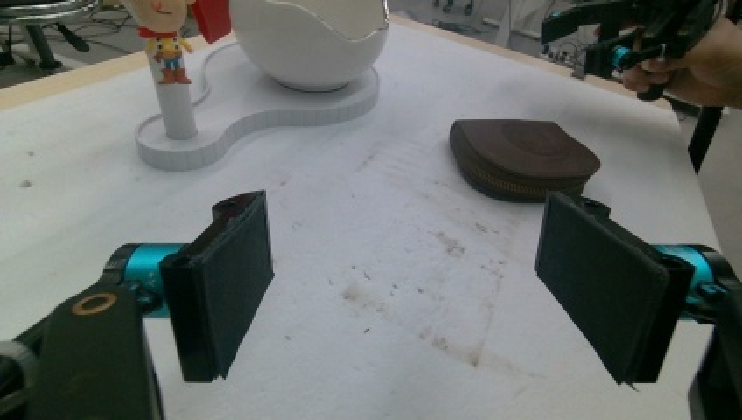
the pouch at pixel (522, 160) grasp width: 11.1 cm
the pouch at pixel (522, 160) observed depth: 27.5 cm
